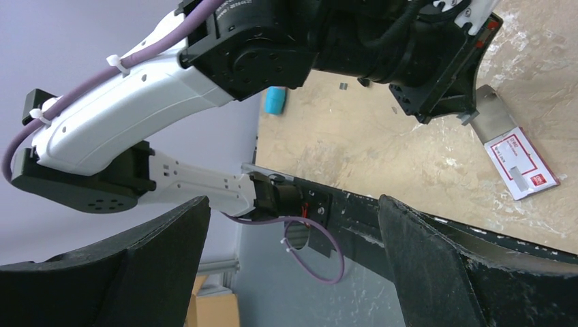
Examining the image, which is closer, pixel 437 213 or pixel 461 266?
pixel 461 266

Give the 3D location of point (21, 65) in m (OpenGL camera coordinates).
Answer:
(-0.537, 0.202, -0.575)

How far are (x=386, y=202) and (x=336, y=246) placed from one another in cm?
39.3

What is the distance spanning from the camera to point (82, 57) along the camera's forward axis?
62.5 centimetres

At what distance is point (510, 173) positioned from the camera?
0.31 m

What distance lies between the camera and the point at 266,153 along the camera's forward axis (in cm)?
76.5

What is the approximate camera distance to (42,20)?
1.913 ft

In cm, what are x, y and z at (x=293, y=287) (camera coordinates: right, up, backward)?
(-0.3, -25.8, -63.3)

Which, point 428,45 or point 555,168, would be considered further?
point 555,168

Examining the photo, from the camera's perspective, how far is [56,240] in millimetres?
643

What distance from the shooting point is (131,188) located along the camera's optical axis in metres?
0.33

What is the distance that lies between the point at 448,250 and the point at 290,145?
0.60 meters

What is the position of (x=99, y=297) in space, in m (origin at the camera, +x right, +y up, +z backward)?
(-0.045, -0.030, -0.068)

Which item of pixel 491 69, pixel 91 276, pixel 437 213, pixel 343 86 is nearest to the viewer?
pixel 91 276

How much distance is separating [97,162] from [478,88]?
0.41 meters

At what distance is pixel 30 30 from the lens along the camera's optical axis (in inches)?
22.65

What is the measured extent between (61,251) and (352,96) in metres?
0.71

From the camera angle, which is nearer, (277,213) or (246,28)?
(246,28)

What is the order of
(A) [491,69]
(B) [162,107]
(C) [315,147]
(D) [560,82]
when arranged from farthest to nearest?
1. (C) [315,147]
2. (A) [491,69]
3. (D) [560,82]
4. (B) [162,107]

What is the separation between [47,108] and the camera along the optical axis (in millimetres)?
253

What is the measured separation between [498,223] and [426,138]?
0.14 metres

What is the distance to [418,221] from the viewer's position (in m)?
0.11

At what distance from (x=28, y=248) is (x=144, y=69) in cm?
65.8
